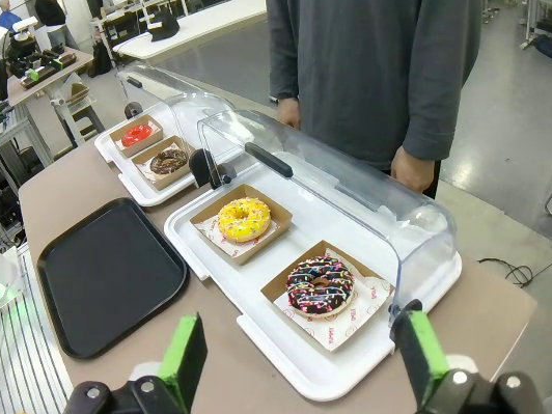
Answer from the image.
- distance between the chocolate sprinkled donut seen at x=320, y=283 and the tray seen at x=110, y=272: 16 inches
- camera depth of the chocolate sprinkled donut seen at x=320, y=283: 20 inches
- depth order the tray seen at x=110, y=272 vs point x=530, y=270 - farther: Point x=530, y=270
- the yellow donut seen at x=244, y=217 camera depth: 25 inches
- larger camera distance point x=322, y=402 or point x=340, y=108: Point x=340, y=108
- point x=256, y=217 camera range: 25 inches
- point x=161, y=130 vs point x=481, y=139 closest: Point x=161, y=130
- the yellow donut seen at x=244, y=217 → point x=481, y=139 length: 81 inches
